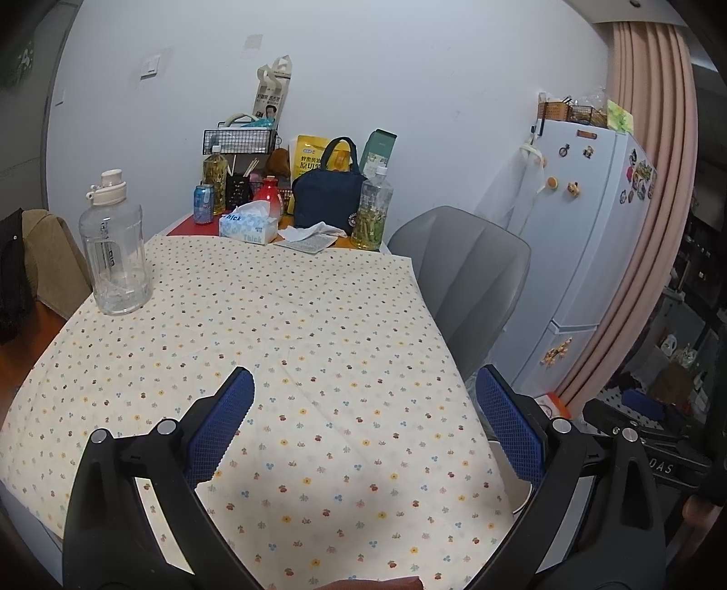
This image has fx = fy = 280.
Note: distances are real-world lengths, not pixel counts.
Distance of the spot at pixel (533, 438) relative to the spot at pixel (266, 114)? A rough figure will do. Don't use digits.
One thousand one hundred three millimetres
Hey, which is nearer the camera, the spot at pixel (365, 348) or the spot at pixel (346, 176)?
The spot at pixel (365, 348)
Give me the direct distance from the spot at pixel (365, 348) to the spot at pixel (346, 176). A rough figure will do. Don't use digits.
Five hundred forty-nine millimetres
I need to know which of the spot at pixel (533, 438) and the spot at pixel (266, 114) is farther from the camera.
The spot at pixel (266, 114)
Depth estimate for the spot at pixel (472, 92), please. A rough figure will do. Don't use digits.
Nine hundred twenty-nine millimetres
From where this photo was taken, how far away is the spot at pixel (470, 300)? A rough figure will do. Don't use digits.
Seven hundred seventy-three millimetres
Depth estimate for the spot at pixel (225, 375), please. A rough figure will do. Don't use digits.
Three hundred twelve millimetres
